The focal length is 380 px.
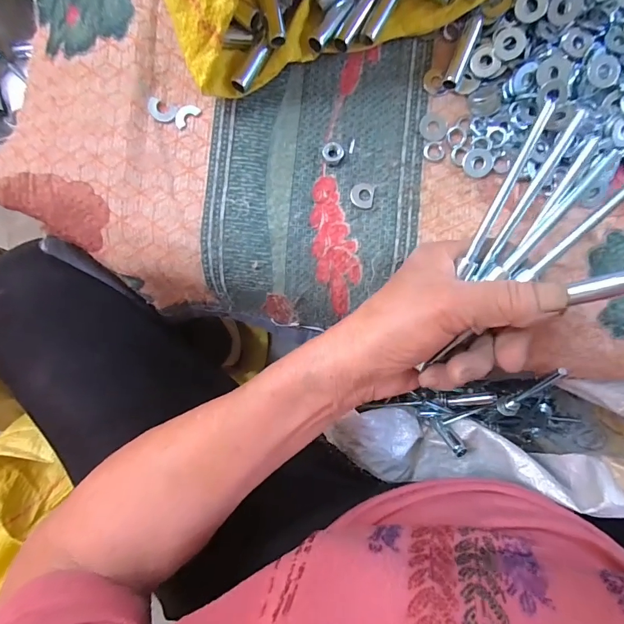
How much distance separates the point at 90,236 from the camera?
9.94 inches

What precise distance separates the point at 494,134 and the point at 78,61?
276mm

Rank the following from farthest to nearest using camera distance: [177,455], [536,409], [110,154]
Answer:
[536,409], [110,154], [177,455]

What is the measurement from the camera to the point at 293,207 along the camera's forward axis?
0.830 feet

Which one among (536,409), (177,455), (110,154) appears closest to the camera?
(177,455)

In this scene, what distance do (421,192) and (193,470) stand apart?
22.4 cm

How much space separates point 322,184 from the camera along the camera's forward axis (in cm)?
25.5

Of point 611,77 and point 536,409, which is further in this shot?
point 536,409

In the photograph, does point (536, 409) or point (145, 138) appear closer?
point (145, 138)

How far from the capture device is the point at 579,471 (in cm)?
34.9

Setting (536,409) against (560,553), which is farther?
(536,409)

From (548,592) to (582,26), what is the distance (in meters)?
0.335

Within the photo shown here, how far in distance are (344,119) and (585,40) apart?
0.157 m

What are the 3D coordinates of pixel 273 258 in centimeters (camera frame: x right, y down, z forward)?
(-2.6, -3.6, 25.5)

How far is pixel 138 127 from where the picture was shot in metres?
0.248

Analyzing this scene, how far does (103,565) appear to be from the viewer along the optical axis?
0.672 ft

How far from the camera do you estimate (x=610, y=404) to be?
302mm

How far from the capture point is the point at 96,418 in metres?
0.293

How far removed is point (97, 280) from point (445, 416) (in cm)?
33.7

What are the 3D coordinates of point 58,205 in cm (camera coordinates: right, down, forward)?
(-16.6, -7.0, 25.1)

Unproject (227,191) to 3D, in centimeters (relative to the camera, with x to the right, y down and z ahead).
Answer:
(-5.5, -7.9, 25.1)

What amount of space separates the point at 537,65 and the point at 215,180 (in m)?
0.216

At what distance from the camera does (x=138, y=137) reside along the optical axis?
248mm
